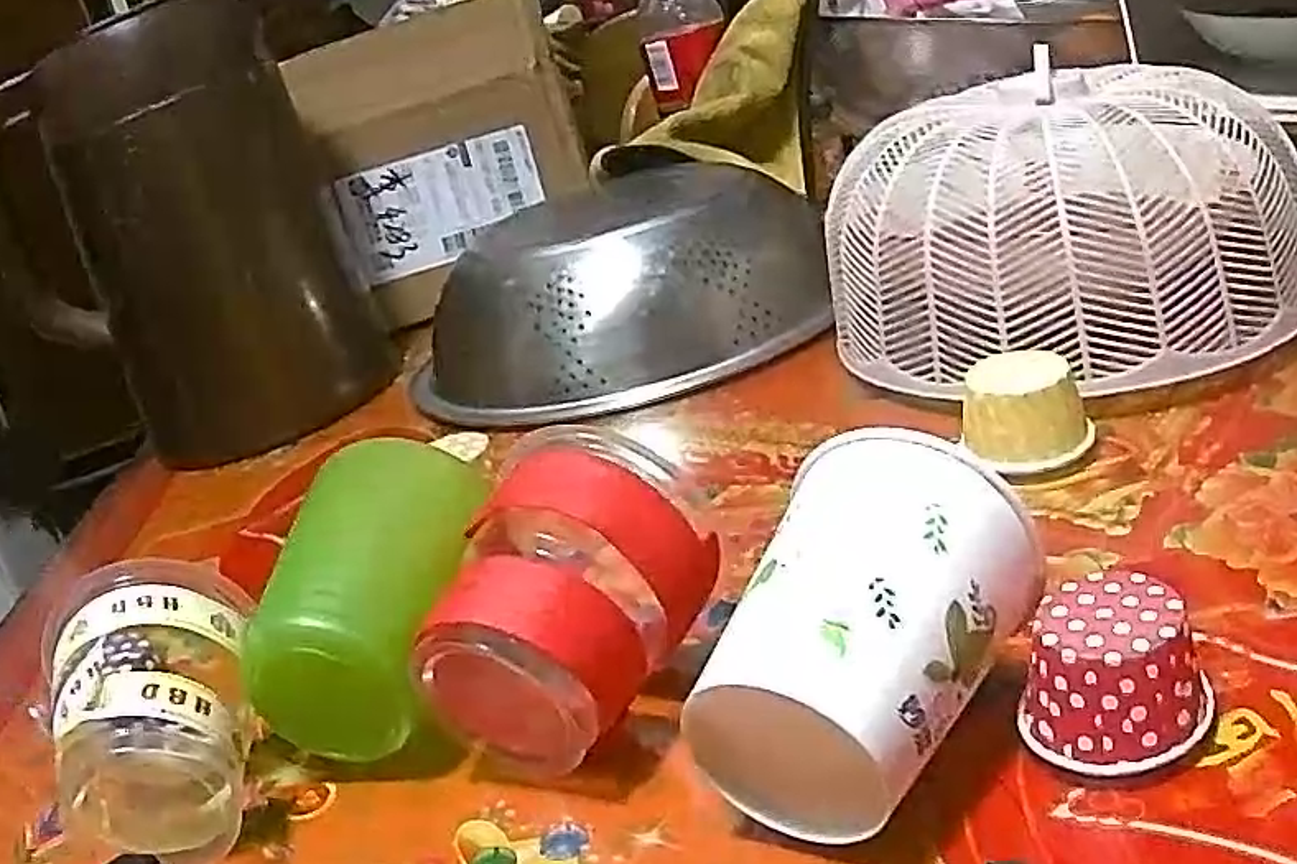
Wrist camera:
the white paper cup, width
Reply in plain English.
The white paper cup is roughly 5.6cm across.
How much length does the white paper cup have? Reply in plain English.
The longest side of the white paper cup is approximately 9.8cm.
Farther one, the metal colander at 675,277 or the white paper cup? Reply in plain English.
Ranking the metal colander at 675,277 and the white paper cup by depth, the farther comes out as the metal colander.
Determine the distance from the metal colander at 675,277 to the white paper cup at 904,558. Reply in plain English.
The distance separating the metal colander at 675,277 and the white paper cup at 904,558 is roughly 33.1cm.
